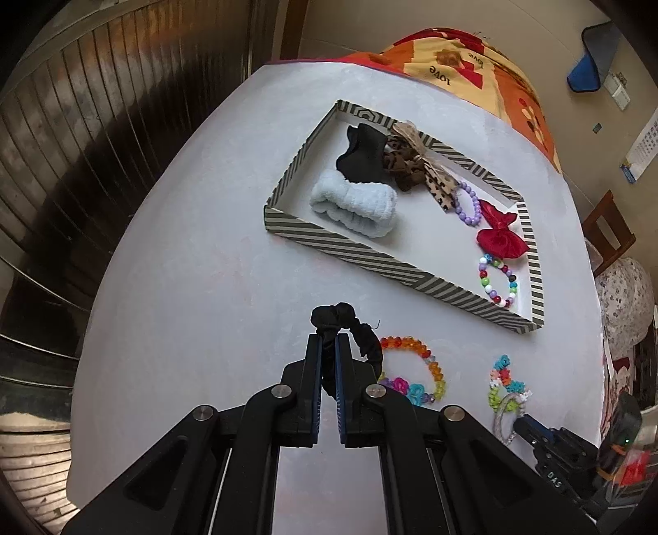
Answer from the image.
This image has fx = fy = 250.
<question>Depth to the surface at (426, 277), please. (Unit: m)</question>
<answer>0.209 m.</answer>
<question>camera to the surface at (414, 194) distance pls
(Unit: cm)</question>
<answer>29.0 cm.</answer>
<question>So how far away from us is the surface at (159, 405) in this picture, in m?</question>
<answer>0.149 m.</answer>
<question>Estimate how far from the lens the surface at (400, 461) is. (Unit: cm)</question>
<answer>4.7 cm.</answer>
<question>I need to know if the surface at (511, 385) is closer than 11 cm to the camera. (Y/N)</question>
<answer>N.</answer>
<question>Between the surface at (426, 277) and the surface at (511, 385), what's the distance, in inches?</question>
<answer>7.0 in.</answer>
